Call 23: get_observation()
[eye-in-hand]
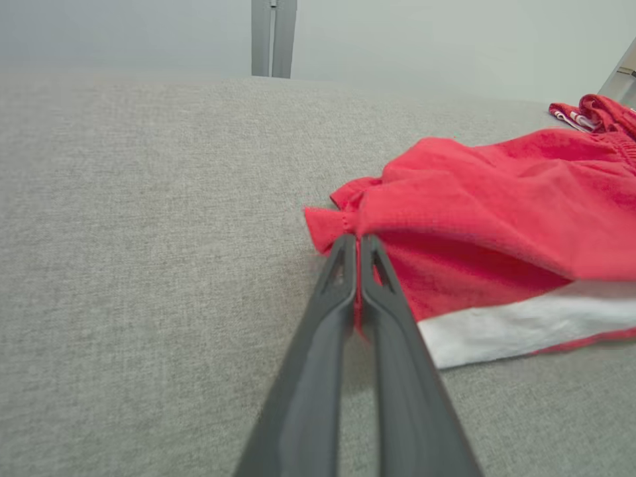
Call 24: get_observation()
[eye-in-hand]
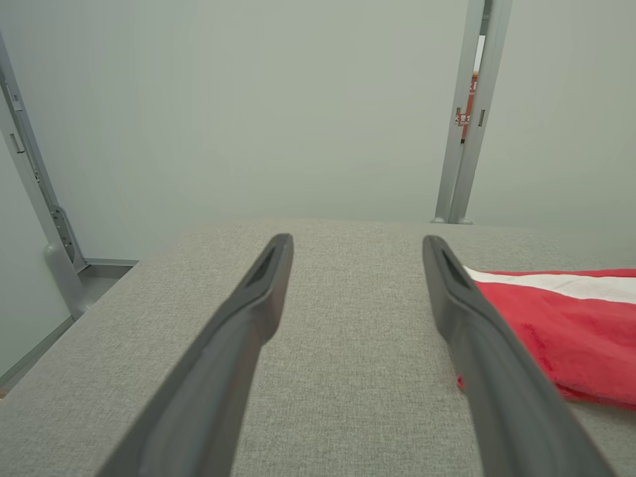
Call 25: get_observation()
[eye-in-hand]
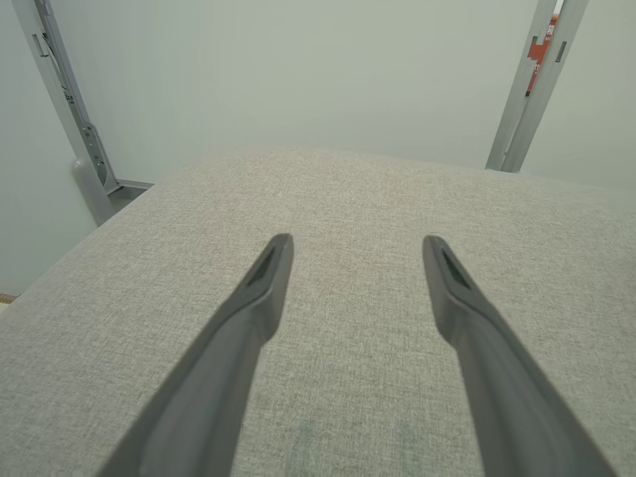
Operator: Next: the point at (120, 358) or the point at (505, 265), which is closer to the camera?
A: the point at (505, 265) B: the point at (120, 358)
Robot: B
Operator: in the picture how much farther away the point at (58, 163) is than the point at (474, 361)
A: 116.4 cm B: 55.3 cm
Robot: B
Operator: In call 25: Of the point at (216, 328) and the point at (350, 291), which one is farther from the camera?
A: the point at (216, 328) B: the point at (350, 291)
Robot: B
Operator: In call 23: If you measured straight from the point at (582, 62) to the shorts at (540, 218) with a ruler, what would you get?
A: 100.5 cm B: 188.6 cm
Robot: A
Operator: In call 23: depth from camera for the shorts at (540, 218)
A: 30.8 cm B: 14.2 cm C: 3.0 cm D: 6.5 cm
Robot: B
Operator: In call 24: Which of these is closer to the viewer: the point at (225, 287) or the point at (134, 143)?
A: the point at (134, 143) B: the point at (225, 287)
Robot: B
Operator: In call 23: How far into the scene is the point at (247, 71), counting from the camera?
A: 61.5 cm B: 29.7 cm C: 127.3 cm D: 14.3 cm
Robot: A
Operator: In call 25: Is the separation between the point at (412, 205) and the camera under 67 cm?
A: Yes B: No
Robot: A
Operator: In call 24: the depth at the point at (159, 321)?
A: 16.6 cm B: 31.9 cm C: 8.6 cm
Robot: B
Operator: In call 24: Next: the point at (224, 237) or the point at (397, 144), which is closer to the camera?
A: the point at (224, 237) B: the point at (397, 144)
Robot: A
